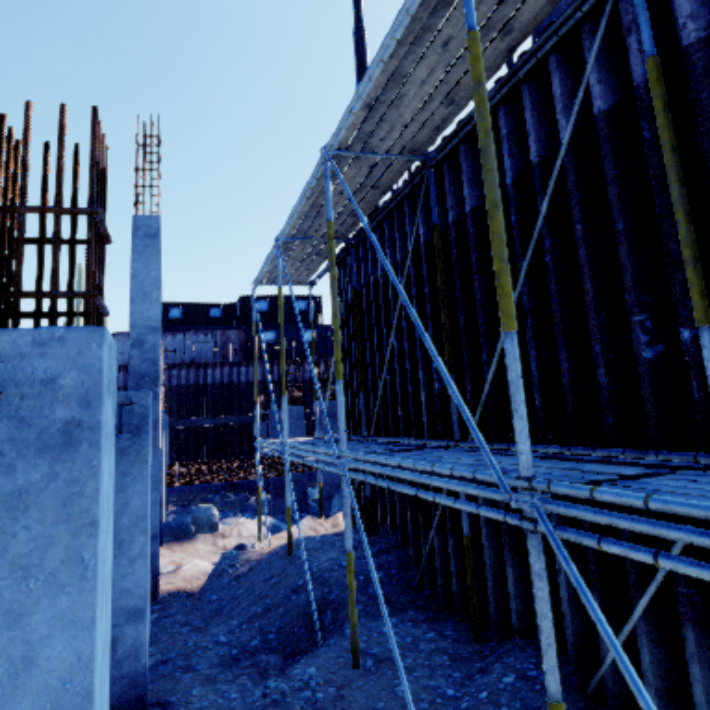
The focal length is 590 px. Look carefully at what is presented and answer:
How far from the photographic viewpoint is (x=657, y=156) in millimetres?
4375

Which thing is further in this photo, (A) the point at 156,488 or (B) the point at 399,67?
(A) the point at 156,488

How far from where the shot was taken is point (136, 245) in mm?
12363

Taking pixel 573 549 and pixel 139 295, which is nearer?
pixel 573 549

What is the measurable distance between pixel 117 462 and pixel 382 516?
536 cm

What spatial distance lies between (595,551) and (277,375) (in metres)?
33.1

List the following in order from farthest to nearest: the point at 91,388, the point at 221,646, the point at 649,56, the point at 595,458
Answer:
1. the point at 221,646
2. the point at 595,458
3. the point at 649,56
4. the point at 91,388

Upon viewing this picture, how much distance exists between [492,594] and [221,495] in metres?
23.4

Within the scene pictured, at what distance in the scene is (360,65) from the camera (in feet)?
45.1

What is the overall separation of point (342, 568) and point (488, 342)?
476 centimetres

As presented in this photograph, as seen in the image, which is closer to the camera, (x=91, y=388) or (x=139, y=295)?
(x=91, y=388)

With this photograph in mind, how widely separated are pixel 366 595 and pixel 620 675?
14.6 ft

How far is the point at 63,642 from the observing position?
252 centimetres

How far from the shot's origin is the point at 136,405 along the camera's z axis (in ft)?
24.2

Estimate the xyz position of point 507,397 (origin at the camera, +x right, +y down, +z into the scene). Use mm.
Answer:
(1762, 444, 6969)

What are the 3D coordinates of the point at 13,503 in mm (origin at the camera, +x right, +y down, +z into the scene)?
(-1377, 577, 2511)

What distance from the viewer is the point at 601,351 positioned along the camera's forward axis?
5.18 m

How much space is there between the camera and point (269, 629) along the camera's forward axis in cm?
929

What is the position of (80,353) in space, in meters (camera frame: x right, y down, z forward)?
(-1.20, -0.03, 2.63)

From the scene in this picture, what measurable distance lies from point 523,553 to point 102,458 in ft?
17.6

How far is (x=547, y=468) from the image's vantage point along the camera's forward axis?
4432mm

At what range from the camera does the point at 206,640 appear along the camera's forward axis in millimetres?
9453

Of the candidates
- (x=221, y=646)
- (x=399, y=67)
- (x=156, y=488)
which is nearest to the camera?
(x=399, y=67)
